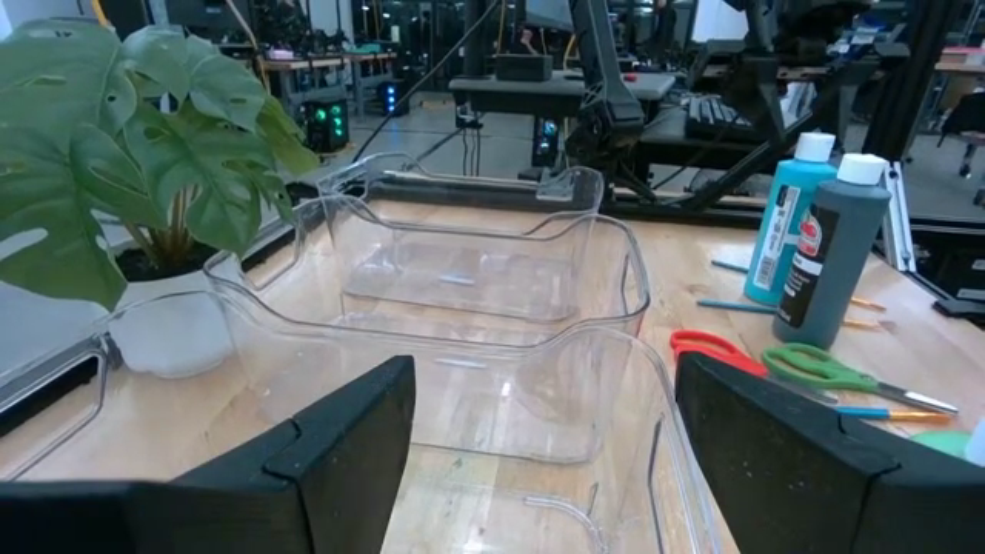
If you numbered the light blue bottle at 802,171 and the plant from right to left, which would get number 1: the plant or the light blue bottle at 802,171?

the light blue bottle

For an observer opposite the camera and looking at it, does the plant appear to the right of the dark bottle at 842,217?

yes

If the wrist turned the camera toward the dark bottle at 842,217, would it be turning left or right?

right

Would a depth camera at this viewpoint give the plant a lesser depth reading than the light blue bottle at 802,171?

yes

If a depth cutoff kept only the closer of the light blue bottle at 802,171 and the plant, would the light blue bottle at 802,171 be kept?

no

